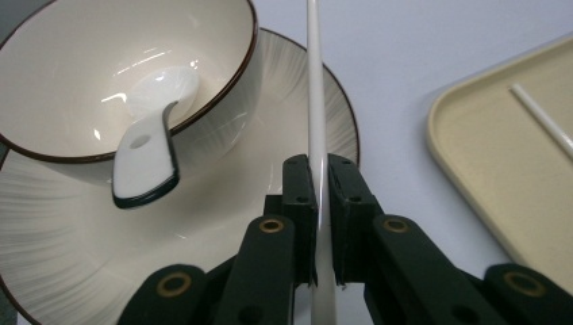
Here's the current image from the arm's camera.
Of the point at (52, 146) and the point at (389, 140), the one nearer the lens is the point at (52, 146).
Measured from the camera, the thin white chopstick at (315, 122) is 11.5 cm away.
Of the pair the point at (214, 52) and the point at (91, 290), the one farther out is the point at (214, 52).
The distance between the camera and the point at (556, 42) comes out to 18.2 cm.
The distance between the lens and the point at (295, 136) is 17.0 cm.
